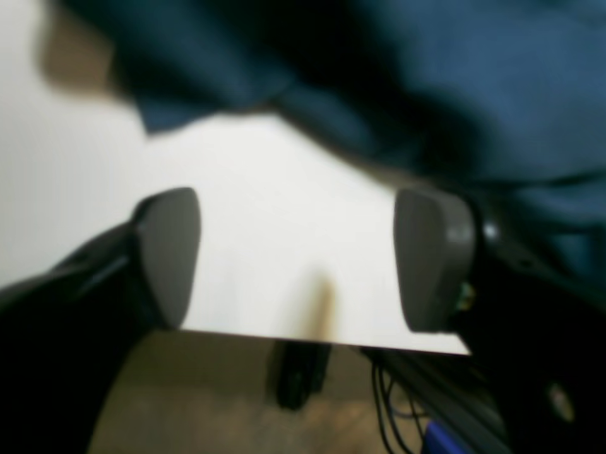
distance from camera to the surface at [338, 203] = 16.3 centimeters
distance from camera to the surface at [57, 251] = 13.3 centimeters
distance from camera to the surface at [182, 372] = 90.3 centimeters
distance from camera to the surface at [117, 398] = 86.6 centimeters
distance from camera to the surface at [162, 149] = 14.0 centimeters
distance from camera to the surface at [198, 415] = 92.5 centimeters
